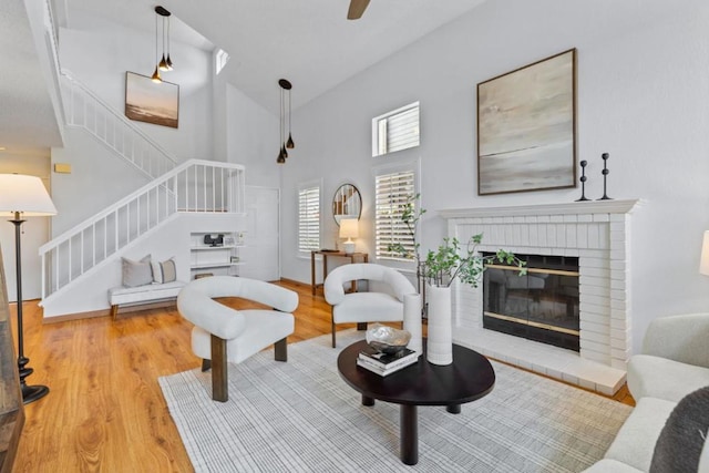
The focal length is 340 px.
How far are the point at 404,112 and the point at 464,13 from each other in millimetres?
1272

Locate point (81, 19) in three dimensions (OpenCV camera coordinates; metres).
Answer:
(-4.92, -3.91, 6.06)

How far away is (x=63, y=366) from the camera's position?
2.90 m

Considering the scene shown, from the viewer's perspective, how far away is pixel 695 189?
240 cm

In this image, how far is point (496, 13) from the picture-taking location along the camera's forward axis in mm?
3488

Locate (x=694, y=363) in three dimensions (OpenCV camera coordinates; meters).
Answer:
(1.76, 0.66, 1.75)

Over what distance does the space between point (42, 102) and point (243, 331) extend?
3089 mm

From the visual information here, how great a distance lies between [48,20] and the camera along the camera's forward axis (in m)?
2.93

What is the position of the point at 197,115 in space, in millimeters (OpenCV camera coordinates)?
(-3379, -2603, 7258)

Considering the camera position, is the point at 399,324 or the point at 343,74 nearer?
the point at 399,324

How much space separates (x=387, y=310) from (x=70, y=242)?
4.42 meters

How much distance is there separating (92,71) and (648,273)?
28.1 feet

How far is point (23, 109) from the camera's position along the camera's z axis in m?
3.38

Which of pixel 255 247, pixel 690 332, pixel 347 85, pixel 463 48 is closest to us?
pixel 690 332

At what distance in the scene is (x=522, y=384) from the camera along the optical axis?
2.51 meters

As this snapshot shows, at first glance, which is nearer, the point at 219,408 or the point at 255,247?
the point at 219,408

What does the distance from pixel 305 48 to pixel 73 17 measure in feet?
14.7

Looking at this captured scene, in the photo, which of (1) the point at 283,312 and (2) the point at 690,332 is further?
(1) the point at 283,312

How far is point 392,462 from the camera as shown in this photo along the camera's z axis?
1688mm

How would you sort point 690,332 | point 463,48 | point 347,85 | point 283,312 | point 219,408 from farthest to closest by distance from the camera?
point 347,85 > point 463,48 > point 283,312 > point 219,408 > point 690,332

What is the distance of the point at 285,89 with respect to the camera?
6246 millimetres

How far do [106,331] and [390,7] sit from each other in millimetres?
5003

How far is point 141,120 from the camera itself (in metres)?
6.61
